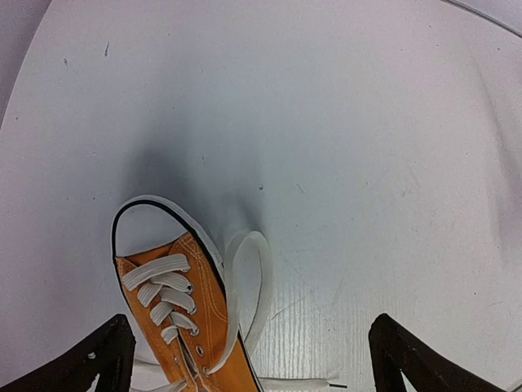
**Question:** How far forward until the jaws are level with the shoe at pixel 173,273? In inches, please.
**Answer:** 3.4 in

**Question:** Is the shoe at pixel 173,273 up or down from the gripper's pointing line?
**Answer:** down

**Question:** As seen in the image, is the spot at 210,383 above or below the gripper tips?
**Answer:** below

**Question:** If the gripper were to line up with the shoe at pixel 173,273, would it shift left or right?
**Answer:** left

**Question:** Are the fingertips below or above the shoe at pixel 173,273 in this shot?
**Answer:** below

